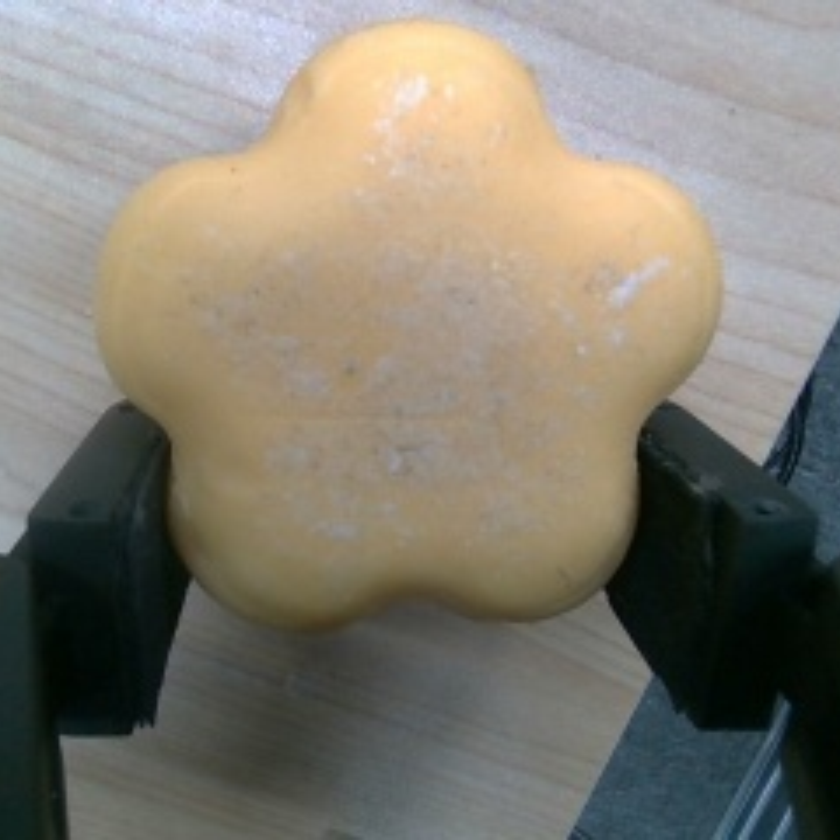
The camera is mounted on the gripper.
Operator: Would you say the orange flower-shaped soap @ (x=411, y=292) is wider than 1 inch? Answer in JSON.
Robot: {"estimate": true}
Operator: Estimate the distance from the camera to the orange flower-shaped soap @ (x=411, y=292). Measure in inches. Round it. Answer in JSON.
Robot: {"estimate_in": 3}
